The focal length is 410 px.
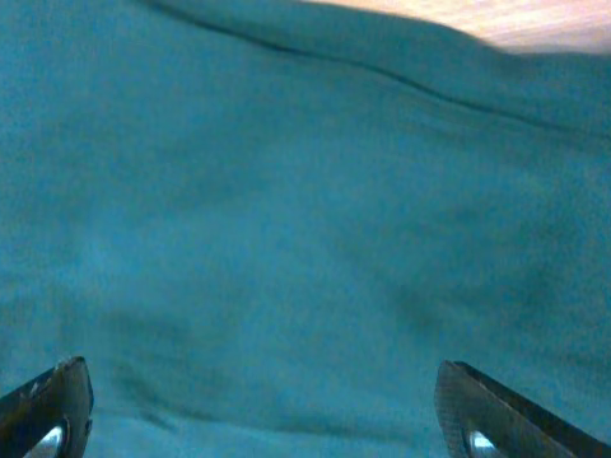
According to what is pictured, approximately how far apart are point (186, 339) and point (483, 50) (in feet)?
0.644

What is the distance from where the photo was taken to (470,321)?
20.1 centimetres

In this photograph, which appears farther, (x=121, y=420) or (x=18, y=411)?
(x=121, y=420)

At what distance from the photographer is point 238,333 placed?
0.680 ft

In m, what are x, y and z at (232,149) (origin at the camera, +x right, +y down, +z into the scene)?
(-0.036, -0.039, 0.198)

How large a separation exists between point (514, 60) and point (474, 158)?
4.5 cm

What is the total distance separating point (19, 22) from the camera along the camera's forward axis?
0.195 m

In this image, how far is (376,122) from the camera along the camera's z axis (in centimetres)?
19.3

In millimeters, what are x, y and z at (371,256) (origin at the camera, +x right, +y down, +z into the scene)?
(31, 13, 200)

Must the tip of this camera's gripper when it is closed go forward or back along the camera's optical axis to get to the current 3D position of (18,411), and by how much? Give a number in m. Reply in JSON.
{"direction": "back", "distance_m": 0.031}

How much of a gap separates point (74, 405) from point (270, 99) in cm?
15.3

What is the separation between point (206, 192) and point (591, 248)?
17.9 cm

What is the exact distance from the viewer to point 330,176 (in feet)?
0.646

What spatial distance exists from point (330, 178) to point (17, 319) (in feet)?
0.608

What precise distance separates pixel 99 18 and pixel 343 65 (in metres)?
0.121

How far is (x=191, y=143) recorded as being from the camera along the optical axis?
198 millimetres

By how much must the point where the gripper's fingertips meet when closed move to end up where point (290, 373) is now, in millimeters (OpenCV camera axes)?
(0, 38, 114)

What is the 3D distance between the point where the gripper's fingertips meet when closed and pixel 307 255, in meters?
0.109

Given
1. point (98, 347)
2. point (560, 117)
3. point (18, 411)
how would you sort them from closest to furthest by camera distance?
1. point (18, 411)
2. point (560, 117)
3. point (98, 347)

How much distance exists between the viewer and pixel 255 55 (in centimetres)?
19.3

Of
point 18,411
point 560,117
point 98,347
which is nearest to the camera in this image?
point 18,411

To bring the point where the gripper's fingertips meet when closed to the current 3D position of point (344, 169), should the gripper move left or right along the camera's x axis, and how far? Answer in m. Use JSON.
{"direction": "right", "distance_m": 0.026}

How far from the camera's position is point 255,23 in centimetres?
19.1

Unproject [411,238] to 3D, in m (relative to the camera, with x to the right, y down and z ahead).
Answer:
(0.049, 0.004, 0.198)

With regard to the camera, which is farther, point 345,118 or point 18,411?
point 345,118

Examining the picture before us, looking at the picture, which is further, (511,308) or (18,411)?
(511,308)

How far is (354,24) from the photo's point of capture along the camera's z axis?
189 mm
